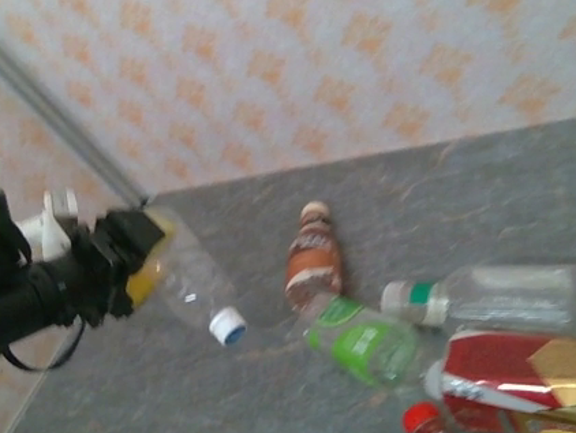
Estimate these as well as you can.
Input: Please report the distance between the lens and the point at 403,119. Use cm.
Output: 68.2
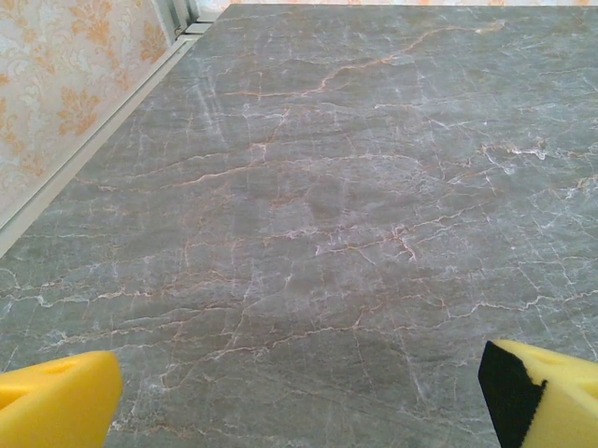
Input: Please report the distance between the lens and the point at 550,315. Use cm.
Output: 16.0
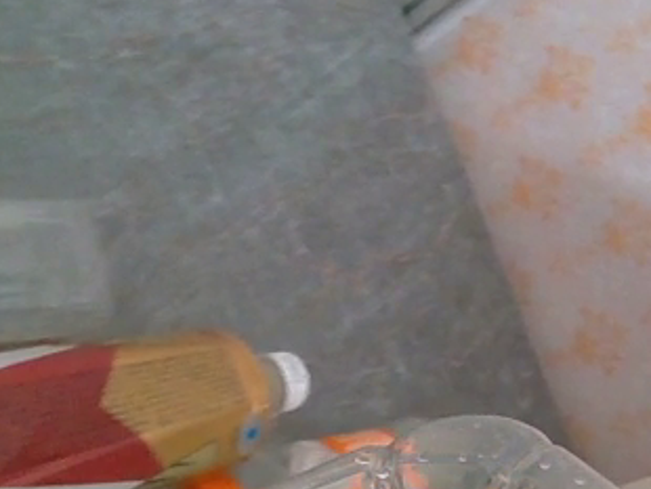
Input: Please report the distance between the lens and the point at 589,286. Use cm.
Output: 66.7
